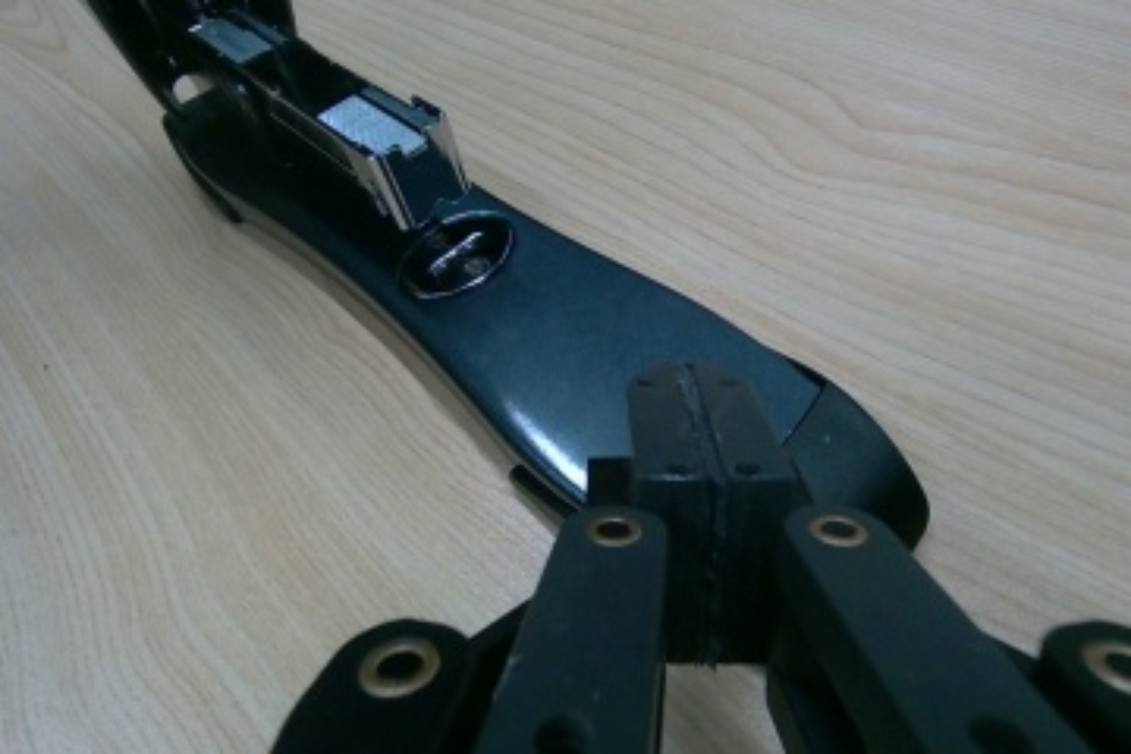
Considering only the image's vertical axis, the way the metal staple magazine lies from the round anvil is up.
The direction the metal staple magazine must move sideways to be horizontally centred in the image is right.
